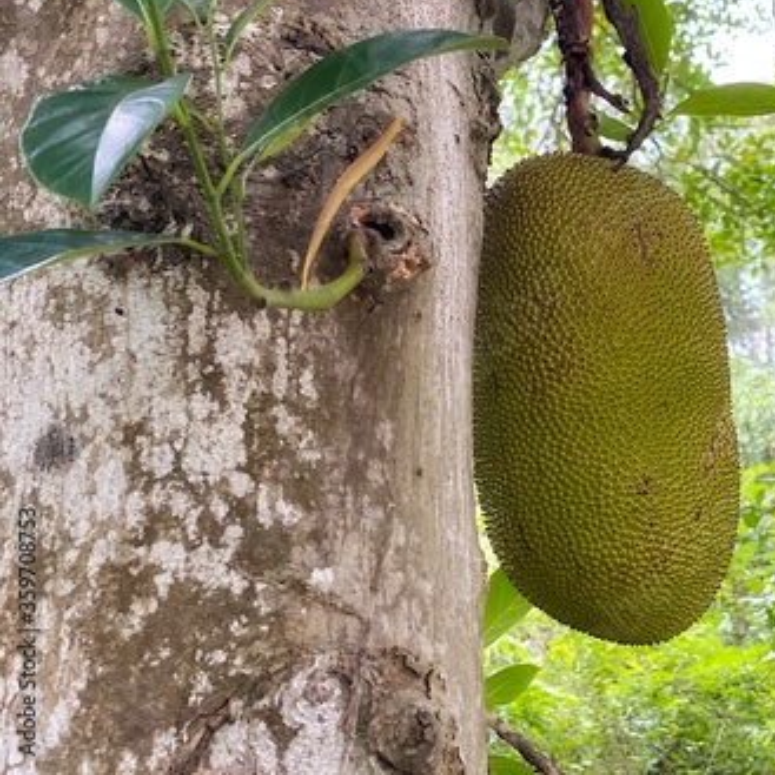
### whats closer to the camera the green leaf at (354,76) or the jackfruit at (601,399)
Closer: the green leaf

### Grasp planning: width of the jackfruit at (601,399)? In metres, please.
Something like 0.209 m.

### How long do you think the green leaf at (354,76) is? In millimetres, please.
Estimated 144 mm.

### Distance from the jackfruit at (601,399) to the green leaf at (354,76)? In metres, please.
Around 0.628 m.

